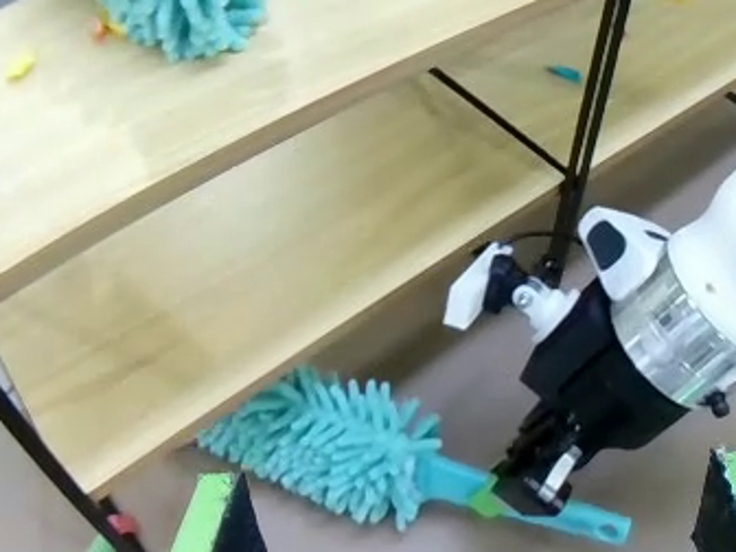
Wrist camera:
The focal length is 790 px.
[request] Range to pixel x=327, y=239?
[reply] That's 21.2 inches.
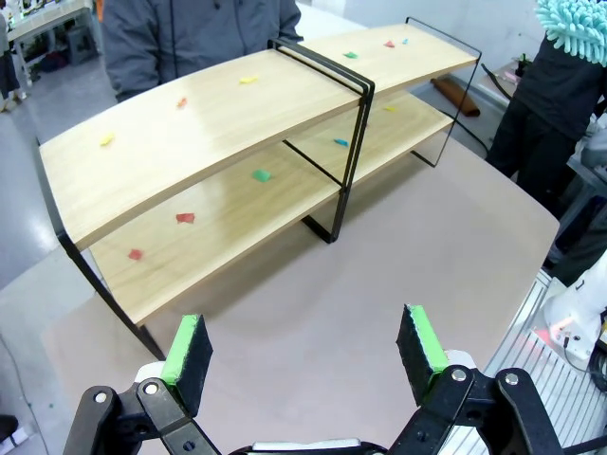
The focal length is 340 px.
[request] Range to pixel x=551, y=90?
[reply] That's 38.0 inches.
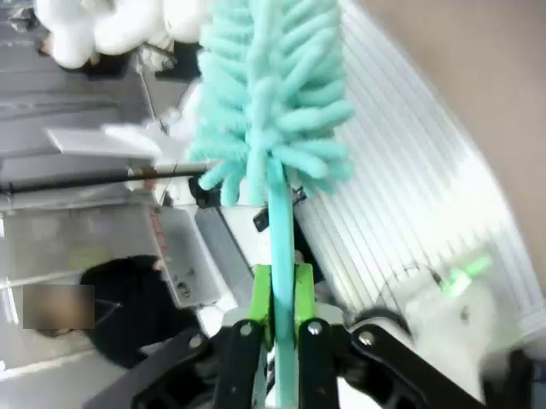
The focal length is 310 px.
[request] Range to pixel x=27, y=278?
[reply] That's 86.4 inches.
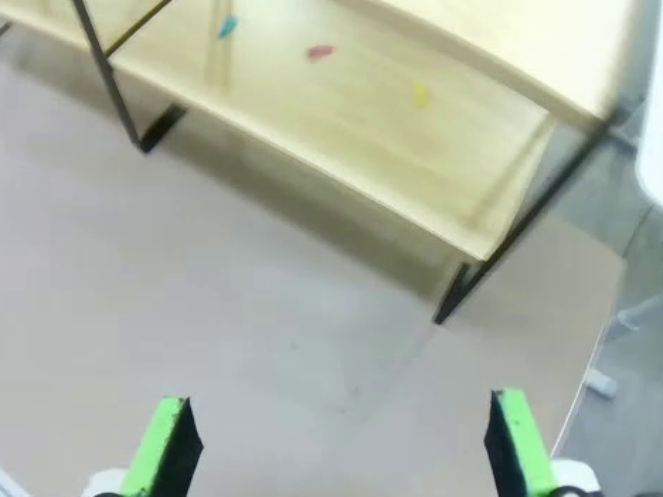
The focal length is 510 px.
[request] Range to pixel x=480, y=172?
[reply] That's 16.0 inches.
